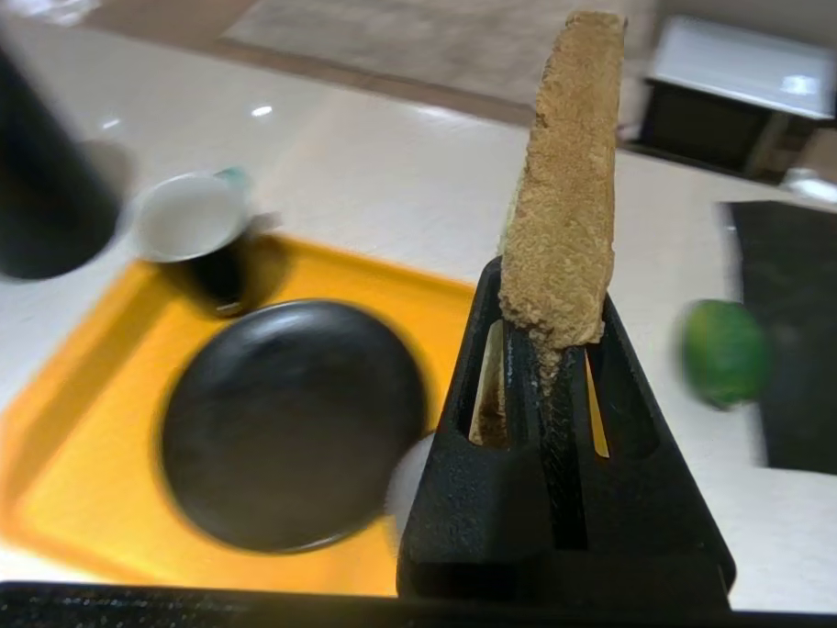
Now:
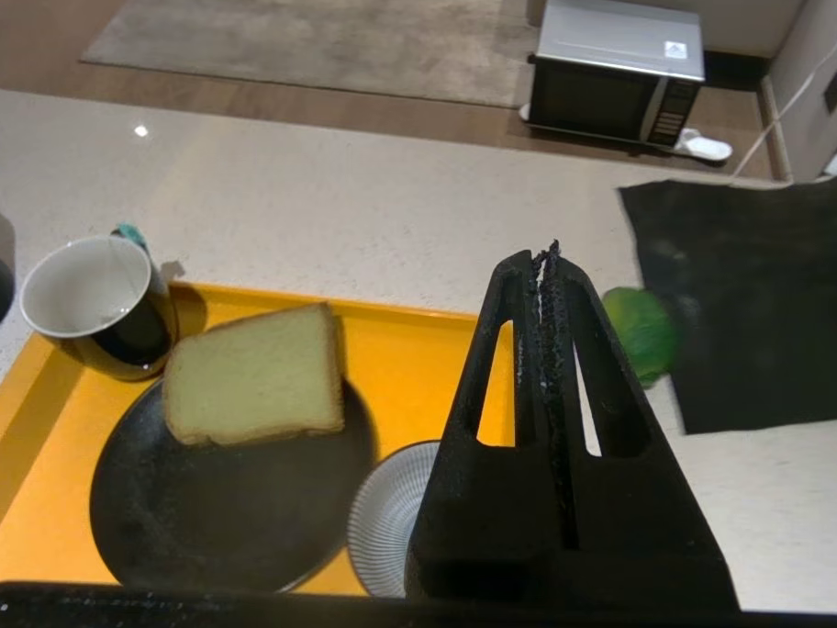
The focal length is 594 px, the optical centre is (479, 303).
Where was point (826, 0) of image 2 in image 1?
out of view
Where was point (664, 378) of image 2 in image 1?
[750, 404]
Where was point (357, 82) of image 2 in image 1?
[468, 84]
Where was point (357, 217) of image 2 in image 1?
[449, 196]
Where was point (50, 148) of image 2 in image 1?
[178, 98]
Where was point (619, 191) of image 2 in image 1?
[722, 205]
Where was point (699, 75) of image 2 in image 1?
[827, 113]
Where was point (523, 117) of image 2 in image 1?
[630, 137]
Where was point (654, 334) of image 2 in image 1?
[744, 352]
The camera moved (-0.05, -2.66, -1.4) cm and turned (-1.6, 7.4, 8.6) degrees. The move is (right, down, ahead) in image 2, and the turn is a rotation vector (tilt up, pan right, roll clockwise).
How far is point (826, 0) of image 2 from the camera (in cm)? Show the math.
In image 1: out of view, so can't triangulate
Depth ≈ 169.1 cm
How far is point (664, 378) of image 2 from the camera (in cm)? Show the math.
In image 1: (750, 404)
Lens distortion: small
With the camera's turn undone = (750, 404) rotated by (1.6, -7.4, -8.6) degrees = (672, 349)
Parallax in y = 349 − 378 = -29 px
Pixels from centre = 349 − 303 = 46 px
Depth = (focal length × move down − pixels from centre × move ahead) / parallax = (594 × (-2.66) − 46 × (-1.4)) / (-29) = (-1580.04 − (-64.4)) / (-29) = -1515.64 / (-29) = 52.3 cm
